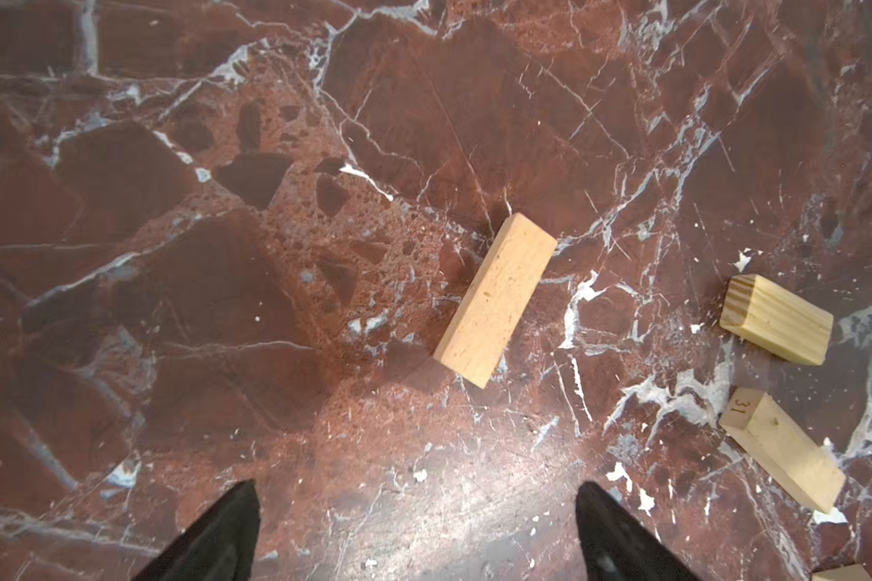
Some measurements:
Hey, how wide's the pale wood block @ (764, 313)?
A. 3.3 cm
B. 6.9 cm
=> A.
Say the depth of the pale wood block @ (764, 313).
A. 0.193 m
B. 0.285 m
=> A.
